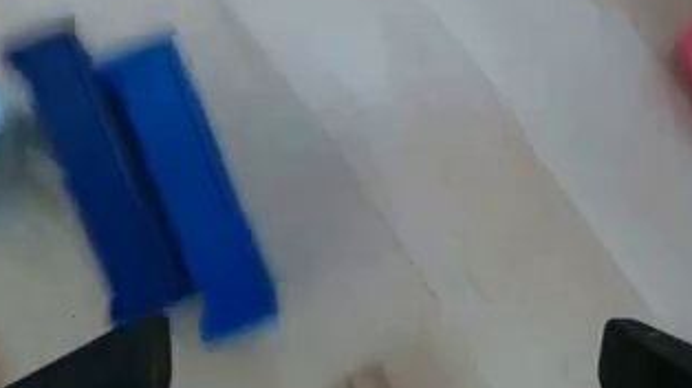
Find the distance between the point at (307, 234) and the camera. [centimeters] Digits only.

17.8

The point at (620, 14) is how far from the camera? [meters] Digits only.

0.198

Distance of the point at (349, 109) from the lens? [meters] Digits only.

0.184

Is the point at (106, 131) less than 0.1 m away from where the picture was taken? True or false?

False

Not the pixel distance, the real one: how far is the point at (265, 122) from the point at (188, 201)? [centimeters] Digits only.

4.3

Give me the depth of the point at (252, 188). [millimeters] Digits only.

177

